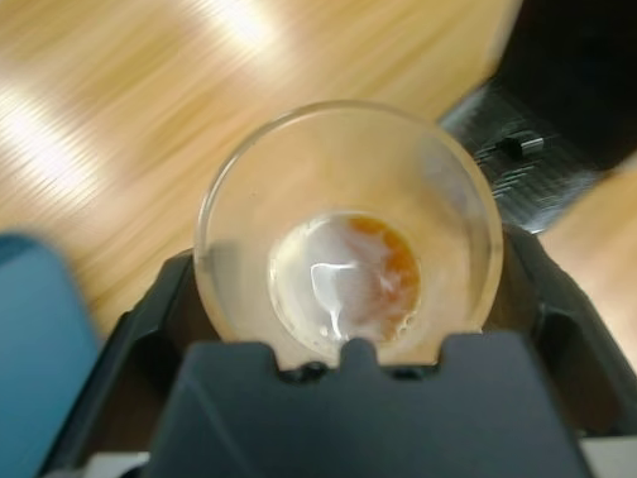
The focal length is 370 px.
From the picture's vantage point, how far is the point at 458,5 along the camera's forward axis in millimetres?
264

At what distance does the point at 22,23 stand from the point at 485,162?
35.3 cm

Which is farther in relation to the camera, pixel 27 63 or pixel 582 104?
pixel 27 63

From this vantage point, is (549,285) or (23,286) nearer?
(549,285)

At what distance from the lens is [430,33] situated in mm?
260

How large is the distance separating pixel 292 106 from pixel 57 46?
0.184 m

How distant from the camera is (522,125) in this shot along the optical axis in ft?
0.677

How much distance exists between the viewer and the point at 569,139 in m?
0.200

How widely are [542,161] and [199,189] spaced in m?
0.204

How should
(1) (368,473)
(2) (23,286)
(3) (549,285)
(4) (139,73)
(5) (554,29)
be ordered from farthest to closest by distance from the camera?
1. (4) (139,73)
2. (2) (23,286)
3. (5) (554,29)
4. (3) (549,285)
5. (1) (368,473)

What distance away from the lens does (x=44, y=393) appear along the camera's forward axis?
0.221 meters

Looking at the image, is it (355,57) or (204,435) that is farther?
(355,57)

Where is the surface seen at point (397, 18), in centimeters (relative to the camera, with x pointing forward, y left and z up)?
(26.6, -5.5, 15.2)

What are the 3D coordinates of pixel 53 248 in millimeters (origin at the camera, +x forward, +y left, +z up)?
(240, 160, -6)

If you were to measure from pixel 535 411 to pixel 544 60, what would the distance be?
0.620ft

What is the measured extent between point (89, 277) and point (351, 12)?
0.810ft

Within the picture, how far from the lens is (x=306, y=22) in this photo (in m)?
0.274

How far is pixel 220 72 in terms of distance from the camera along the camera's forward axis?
0.886 feet

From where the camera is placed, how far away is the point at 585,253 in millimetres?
206

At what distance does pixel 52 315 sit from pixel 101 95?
15.1cm

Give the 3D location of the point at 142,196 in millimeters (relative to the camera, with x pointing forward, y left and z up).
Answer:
(251, 111, 26)

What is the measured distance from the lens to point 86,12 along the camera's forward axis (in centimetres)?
30.0

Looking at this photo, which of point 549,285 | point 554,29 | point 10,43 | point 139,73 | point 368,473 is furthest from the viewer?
point 10,43
